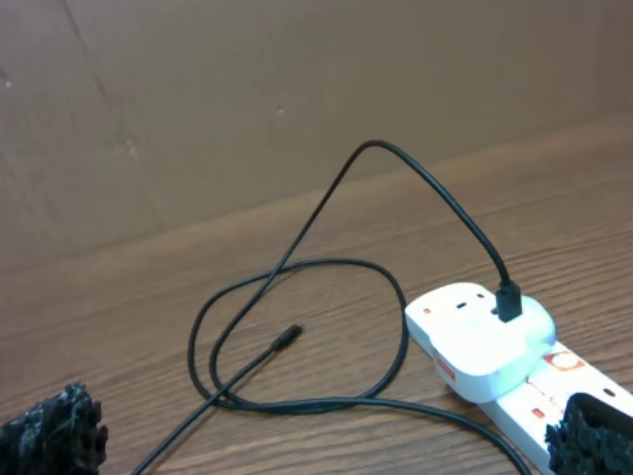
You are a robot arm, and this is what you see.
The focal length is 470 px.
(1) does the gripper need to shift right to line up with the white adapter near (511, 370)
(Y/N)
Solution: Y
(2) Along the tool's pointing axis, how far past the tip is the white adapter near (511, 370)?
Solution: 13.2 cm
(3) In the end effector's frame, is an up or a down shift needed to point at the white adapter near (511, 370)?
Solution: down
